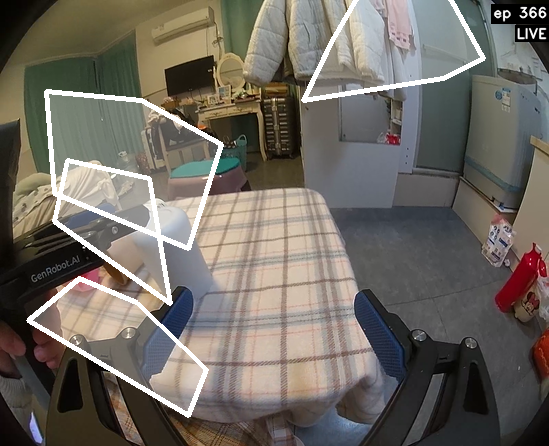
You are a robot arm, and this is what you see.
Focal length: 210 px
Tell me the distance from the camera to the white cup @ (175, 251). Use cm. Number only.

19.4

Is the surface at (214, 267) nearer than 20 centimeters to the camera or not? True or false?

false

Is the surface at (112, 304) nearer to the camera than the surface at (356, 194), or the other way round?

surface at (112, 304)

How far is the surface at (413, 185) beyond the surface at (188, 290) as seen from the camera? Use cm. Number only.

107.9

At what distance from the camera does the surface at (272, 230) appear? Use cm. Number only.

33.1

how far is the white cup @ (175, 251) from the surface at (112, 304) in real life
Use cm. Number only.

16.0

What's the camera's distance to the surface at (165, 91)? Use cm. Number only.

216.5

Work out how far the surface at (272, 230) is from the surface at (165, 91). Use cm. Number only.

305.1

